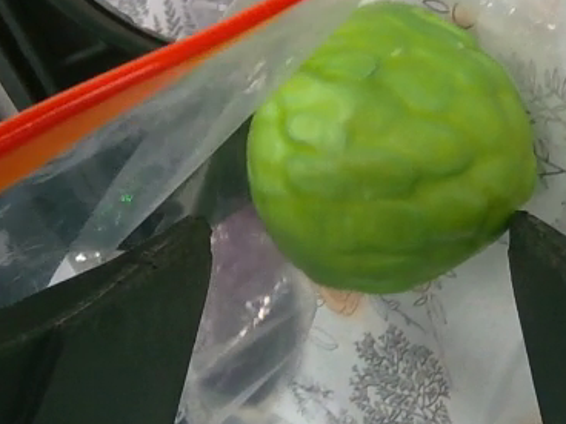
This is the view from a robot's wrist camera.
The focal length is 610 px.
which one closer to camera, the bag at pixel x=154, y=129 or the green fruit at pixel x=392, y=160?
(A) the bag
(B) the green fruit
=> (B)
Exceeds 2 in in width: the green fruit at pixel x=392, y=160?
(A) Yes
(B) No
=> (A)
